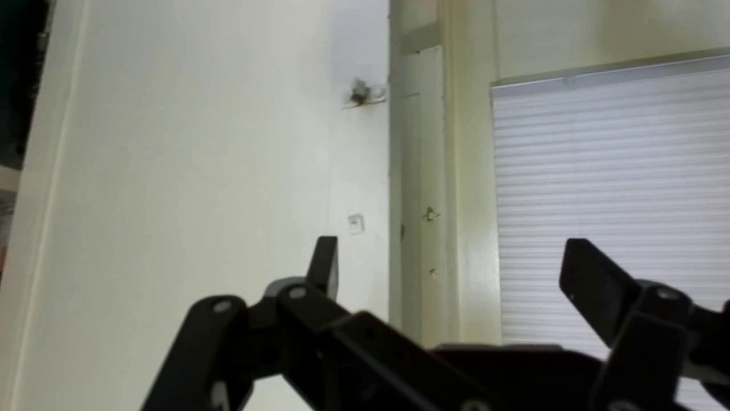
- depth check: the small metal catch at (360, 91) beyond the spot at (48, 71)? (yes/no)
- No
- I need to know which of the door at (199, 142) and the spot at (108, 50) is farther from the camera. Use a full sentence.
- Of the pair the door at (199, 142) and the spot at (108, 50), the one farther out is the spot at (108, 50).
- What's the range from the camera to the spot at (553, 78)? Use a full sentence.
- Seen from the camera, the spot at (553, 78) lies at a depth of 83.3 centimeters.
- Is the spot at (164, 28) nearer to the point the photo was taken from than the spot at (588, 223)? (yes/no)
- Yes
